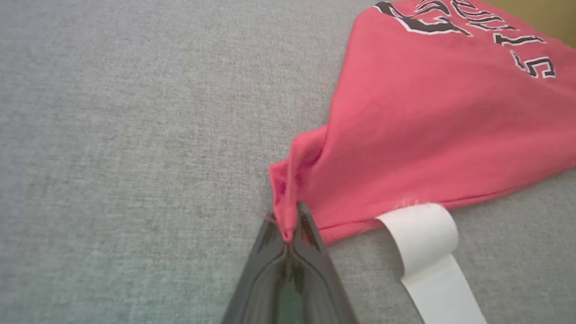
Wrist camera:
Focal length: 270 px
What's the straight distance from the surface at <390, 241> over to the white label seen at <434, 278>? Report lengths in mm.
22 mm
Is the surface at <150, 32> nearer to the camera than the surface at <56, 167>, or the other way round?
The surface at <56, 167>
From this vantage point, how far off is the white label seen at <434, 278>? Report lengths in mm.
103 mm
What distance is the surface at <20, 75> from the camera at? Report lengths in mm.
116 mm
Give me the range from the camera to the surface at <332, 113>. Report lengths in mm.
132 mm
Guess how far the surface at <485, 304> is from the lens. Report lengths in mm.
102 mm
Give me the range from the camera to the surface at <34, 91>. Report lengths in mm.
112 mm
